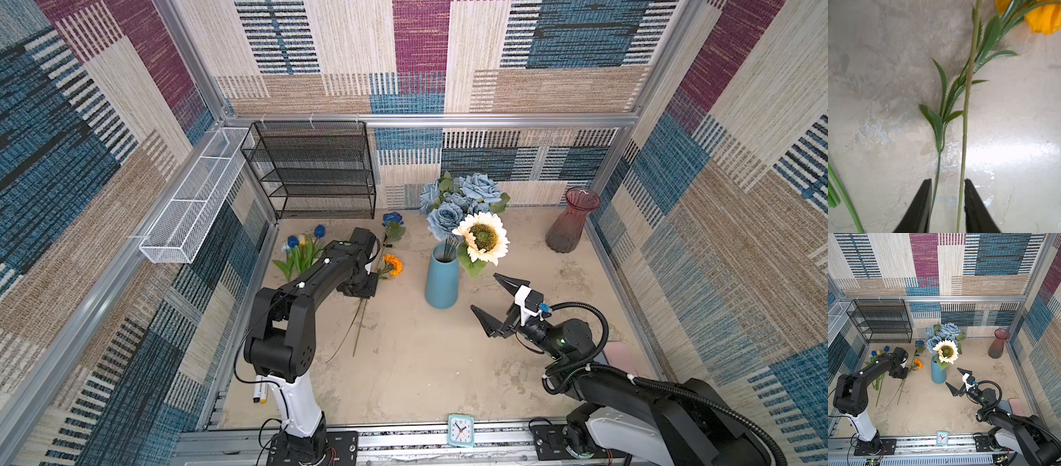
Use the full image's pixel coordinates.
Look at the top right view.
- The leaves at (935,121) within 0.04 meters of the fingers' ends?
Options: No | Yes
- No
